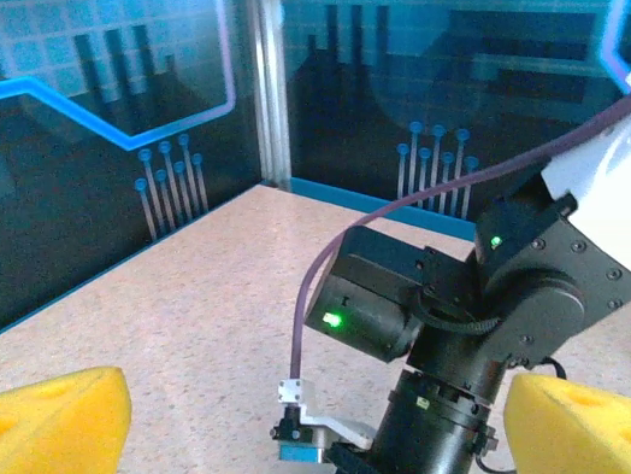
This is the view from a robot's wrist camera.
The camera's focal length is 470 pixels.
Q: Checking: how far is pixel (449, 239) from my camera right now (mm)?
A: 674 millimetres.
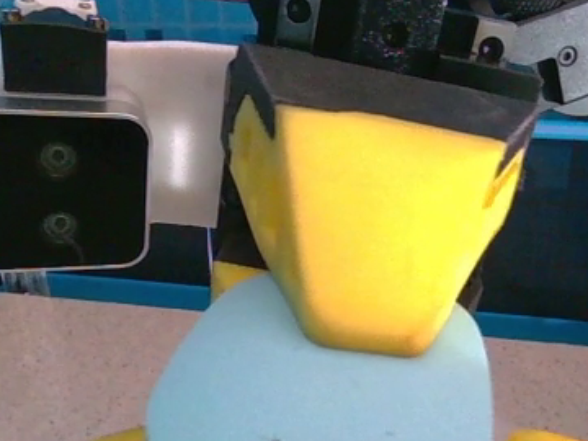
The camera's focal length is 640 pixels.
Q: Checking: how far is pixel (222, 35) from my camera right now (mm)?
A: 672 millimetres.
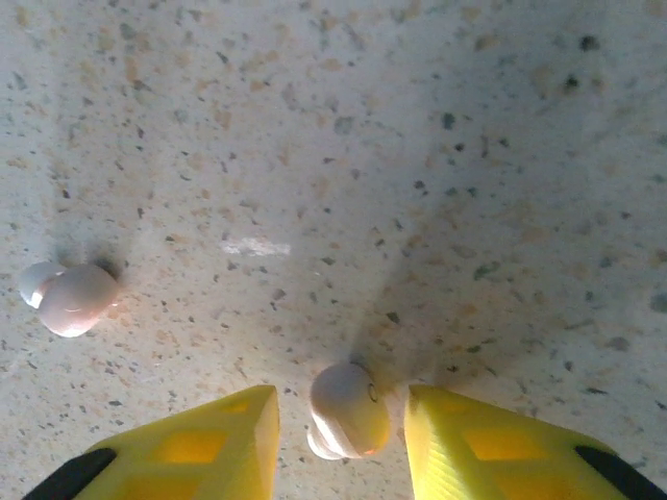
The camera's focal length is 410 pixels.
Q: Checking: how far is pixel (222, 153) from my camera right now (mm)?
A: 81 millimetres.
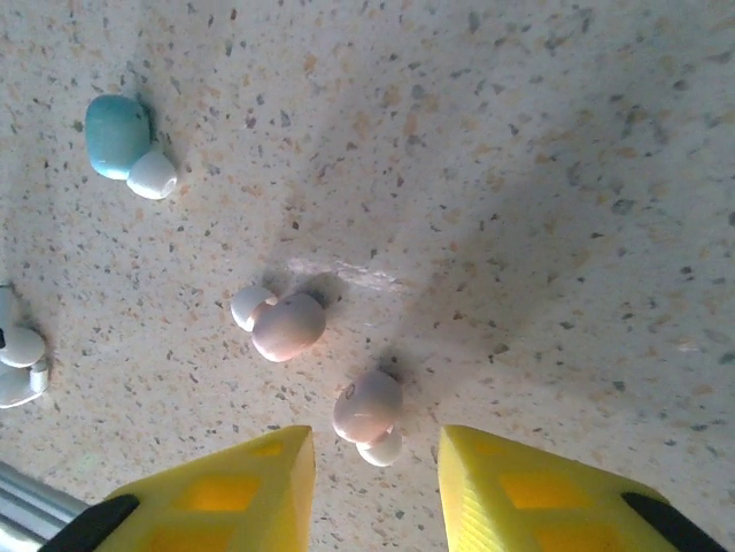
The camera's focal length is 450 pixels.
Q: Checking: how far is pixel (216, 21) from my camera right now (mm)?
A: 103 millimetres.
